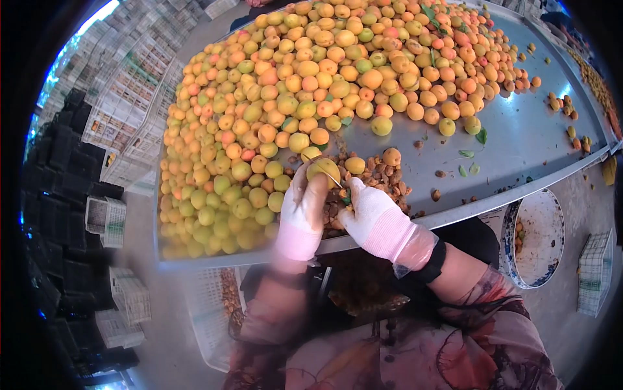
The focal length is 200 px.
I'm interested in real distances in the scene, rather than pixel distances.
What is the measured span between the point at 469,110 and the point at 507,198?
22.3cm

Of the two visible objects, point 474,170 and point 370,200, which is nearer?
point 370,200

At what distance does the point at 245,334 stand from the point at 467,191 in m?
0.507

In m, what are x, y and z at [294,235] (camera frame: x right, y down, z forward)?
(-0.040, 0.044, 0.251)

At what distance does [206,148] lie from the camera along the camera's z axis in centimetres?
46.1

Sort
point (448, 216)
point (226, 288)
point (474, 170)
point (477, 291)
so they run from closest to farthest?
1. point (477, 291)
2. point (448, 216)
3. point (474, 170)
4. point (226, 288)

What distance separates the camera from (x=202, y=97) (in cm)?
46.1

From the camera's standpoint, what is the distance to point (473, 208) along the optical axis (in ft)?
0.991

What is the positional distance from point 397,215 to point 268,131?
12.99 inches

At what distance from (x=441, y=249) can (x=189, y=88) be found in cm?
75.5

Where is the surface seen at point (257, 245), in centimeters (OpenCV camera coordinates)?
(-14.7, 9.4, 40.6)

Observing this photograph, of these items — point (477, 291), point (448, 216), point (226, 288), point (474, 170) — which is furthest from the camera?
point (226, 288)

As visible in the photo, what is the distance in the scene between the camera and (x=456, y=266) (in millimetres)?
211

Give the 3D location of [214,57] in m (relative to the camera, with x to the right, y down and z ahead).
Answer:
(-0.329, -0.426, 0.409)

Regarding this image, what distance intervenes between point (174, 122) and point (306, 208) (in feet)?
2.053

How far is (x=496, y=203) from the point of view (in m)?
0.289

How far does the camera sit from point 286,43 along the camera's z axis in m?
0.381

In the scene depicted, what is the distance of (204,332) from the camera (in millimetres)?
615

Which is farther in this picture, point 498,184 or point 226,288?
point 226,288

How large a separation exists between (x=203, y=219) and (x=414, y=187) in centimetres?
47.0

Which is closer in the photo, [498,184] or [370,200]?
[370,200]

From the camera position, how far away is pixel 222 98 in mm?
482

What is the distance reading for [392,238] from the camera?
0.233 metres
